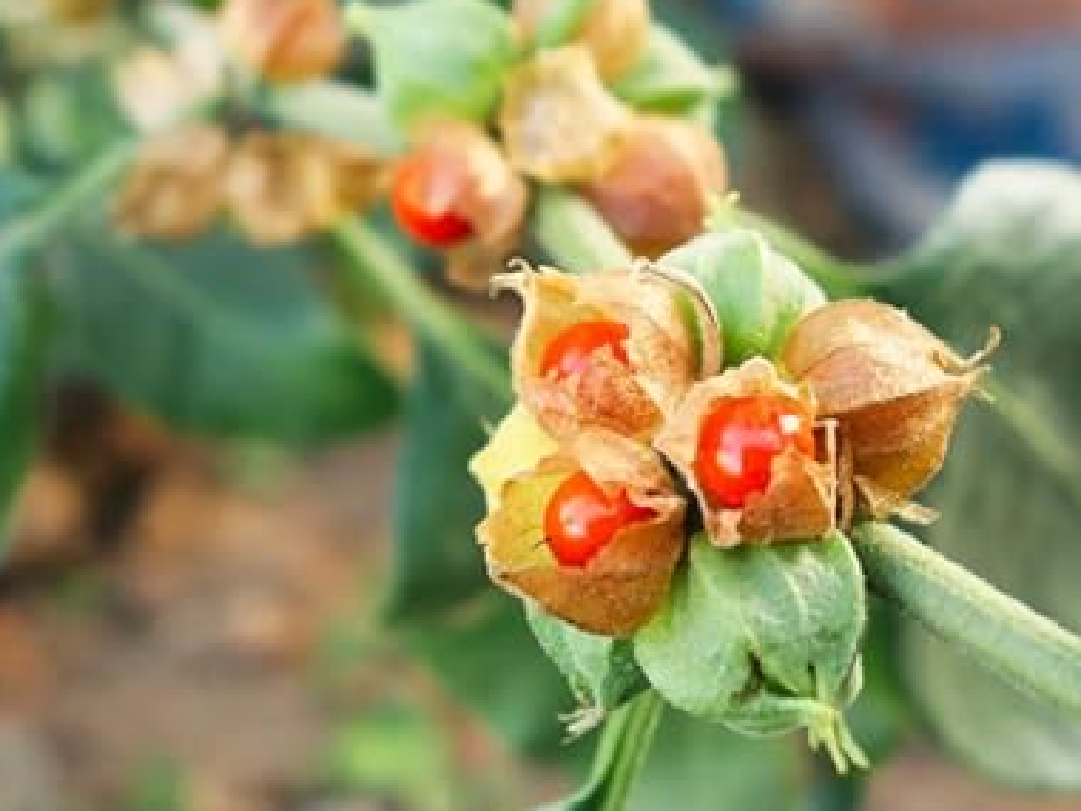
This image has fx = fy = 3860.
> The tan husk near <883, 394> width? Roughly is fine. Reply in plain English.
Measured across, the tan husk near <883, 394> comes to 1 cm.
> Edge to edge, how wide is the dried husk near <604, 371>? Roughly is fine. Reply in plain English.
For the dried husk near <604, 371>, the width is 1 cm.
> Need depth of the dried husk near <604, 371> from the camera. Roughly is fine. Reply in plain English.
The depth of the dried husk near <604, 371> is 21 cm.
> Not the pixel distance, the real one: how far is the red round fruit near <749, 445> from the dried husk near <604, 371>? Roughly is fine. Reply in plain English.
The actual distance between the red round fruit near <749, 445> and the dried husk near <604, 371> is close to 1 cm.
